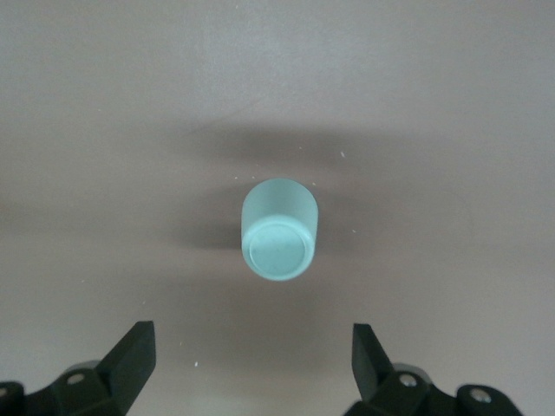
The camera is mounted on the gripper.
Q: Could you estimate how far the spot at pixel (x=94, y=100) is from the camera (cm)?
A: The spot at pixel (x=94, y=100) sits about 30.5 centimeters away.
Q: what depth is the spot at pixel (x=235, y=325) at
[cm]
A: Roughly 38.3 centimeters from the viewpoint.
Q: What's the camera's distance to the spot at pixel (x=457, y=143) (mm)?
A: Somewhere near 313 millimeters.
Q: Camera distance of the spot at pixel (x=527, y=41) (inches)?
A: 11.2 inches, roughly.
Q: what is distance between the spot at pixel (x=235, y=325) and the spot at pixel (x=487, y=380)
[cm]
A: 31.4 centimeters
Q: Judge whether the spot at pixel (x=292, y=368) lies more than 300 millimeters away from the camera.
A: yes
